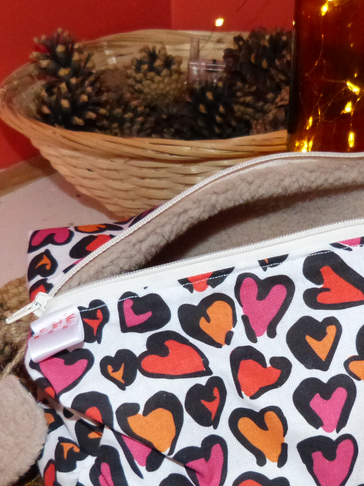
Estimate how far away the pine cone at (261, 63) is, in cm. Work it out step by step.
Edges: (260, 28), (261, 99)
Actual span: about 5.6 cm
Span in pixels = sqrt((261 - 260)^2 + (99 - 28)^2) = 71 px
Focal length: about 670 px
Depth = focal length * actual span / span in pixels = 670 * 5.6 / 71 = 52.8 cm
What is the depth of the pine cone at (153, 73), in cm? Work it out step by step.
Edges: (158, 46), (157, 107)
Actual span: about 4.7 cm
Span in pixels = sqrt((158 - 157)^2 + (107 - 46)^2) = 61 px
Depth = focal length * actual span / span in pixels = 670 * 4.7 / 61 = 51.6 cm
